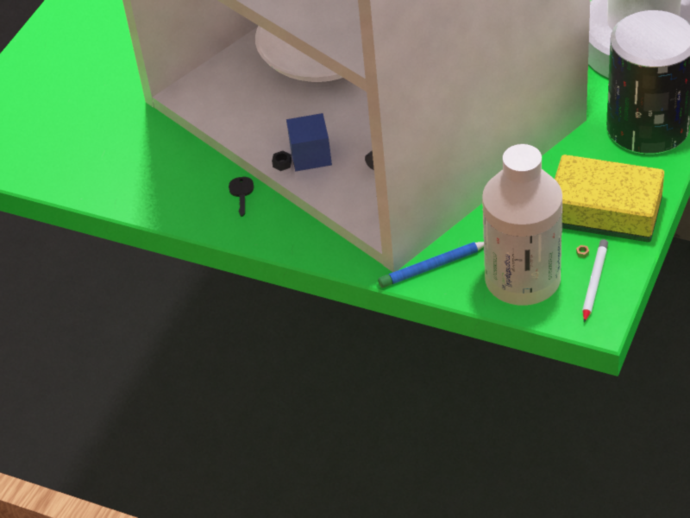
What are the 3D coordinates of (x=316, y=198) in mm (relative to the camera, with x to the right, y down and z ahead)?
(-25, -53, 1463)

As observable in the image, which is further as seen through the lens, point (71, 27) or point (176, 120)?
point (71, 27)

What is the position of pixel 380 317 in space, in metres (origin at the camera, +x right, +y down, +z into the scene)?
(0.047, 0.077, 2.190)

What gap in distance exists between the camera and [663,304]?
2.165m

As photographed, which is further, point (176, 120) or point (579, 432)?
point (579, 432)

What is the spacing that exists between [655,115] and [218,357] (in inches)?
34.56

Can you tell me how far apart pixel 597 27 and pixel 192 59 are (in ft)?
1.258

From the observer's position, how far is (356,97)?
1548 millimetres

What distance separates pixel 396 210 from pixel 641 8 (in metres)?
0.327

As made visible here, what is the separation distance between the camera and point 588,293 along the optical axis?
1.371 m

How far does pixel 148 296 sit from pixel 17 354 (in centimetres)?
19.0

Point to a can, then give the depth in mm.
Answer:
(649, 82), 1419 mm

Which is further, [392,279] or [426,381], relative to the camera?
[426,381]

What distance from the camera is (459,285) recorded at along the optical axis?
1397 millimetres

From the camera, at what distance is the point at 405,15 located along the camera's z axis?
124.0cm

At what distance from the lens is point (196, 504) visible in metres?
2.010

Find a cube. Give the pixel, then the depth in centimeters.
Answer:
(309, 142), 146.5 centimeters

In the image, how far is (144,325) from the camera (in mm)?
2214

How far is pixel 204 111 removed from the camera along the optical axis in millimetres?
1553
